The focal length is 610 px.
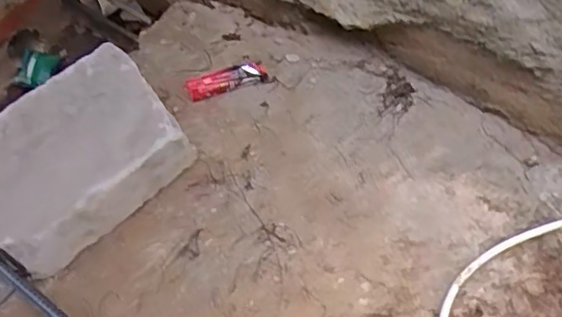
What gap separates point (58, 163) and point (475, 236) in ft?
1.647

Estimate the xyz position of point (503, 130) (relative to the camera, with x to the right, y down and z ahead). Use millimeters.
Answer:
(293, -37, 810)

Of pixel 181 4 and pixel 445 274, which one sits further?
pixel 181 4

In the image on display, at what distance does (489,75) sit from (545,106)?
0.076 meters

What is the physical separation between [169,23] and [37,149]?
1.320 ft

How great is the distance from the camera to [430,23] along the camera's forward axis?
2.576ft

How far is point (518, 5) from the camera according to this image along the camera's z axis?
2.269 ft

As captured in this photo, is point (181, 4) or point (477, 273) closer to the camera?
point (477, 273)

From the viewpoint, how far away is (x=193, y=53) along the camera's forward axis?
0.978 meters

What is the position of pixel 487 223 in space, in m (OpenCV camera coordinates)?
(0.245, 0.077, 0.730)

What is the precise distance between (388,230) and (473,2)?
0.282m

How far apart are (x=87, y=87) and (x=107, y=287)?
273mm

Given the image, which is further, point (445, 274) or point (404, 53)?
point (404, 53)

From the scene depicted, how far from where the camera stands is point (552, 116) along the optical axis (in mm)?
752

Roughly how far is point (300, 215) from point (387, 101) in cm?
22.1

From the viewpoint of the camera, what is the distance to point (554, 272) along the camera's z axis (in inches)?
27.08

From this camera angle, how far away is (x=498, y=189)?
0.756 m

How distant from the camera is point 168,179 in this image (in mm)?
790

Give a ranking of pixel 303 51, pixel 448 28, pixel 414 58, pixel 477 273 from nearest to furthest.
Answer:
pixel 477 273, pixel 448 28, pixel 414 58, pixel 303 51

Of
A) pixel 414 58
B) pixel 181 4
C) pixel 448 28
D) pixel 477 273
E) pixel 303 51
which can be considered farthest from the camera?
pixel 181 4

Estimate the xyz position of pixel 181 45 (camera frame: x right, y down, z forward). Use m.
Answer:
(-0.164, -0.185, 1.005)

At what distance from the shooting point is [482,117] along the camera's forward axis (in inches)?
32.07

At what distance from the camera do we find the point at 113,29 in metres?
1.071
